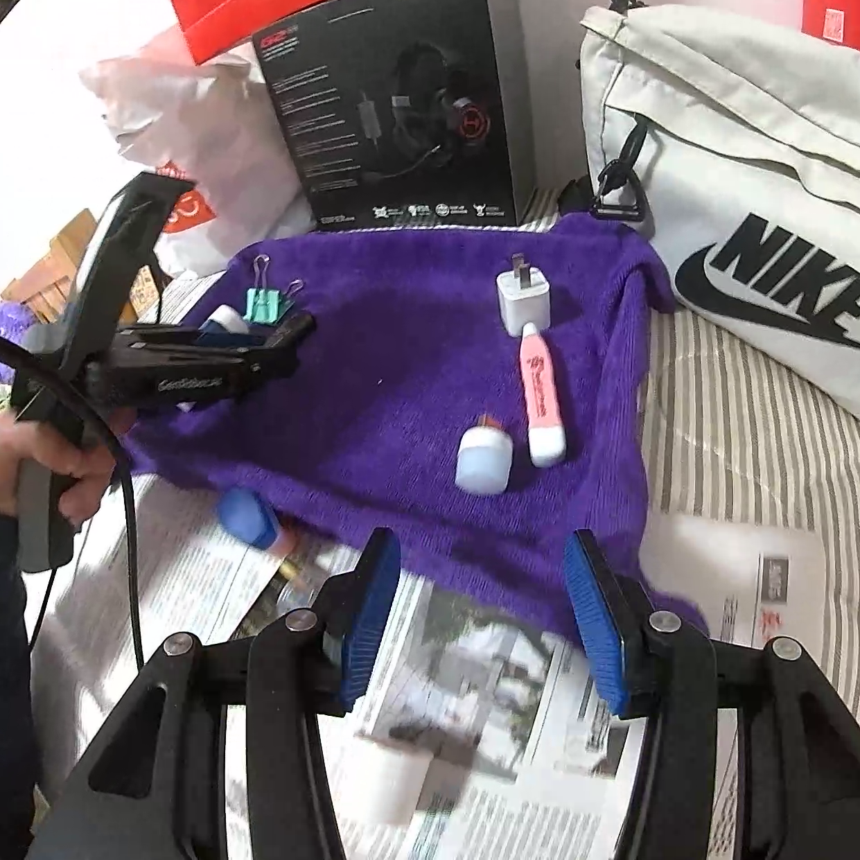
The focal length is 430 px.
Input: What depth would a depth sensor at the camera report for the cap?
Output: The depth of the cap is 17.5 centimeters.
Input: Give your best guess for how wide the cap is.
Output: The real width of the cap is roughly 2.3 centimeters.
